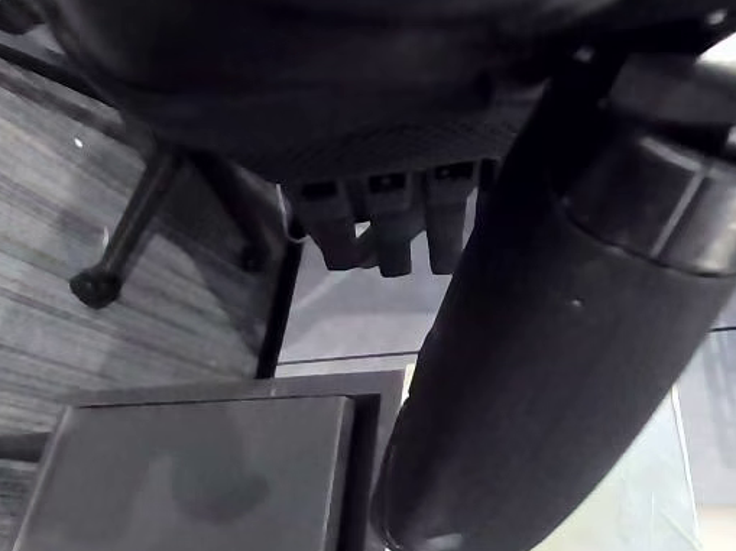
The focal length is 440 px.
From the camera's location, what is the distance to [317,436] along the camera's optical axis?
28.0 centimetres

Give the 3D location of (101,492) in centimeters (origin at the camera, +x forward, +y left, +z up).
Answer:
(35.0, 19.9, -16.4)

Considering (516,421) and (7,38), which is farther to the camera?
(7,38)

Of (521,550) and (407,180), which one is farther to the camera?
(407,180)

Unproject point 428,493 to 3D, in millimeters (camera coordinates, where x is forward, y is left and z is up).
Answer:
(72, -10, -37)

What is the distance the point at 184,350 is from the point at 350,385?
0.683m

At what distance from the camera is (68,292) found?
744 millimetres

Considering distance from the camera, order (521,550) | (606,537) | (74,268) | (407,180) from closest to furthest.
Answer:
1. (521,550)
2. (407,180)
3. (606,537)
4. (74,268)

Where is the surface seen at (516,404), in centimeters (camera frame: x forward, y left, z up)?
(5.9, -2.1, -1.8)

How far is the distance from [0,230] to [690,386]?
0.997m

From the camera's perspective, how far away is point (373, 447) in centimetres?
27.1

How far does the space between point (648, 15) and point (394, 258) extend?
101 mm

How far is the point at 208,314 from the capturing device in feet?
3.138

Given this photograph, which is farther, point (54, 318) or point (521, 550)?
point (54, 318)

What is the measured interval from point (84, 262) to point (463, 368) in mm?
848

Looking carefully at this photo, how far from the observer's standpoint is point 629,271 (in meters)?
0.047

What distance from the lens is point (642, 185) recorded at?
43 millimetres

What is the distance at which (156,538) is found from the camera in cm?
29.9

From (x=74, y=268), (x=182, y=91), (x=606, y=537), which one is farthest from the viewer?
(x=74, y=268)

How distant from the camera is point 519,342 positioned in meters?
0.056

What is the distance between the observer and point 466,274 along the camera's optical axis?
62 mm

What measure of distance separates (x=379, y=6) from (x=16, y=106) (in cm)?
88.5

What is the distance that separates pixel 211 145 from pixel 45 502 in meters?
0.445
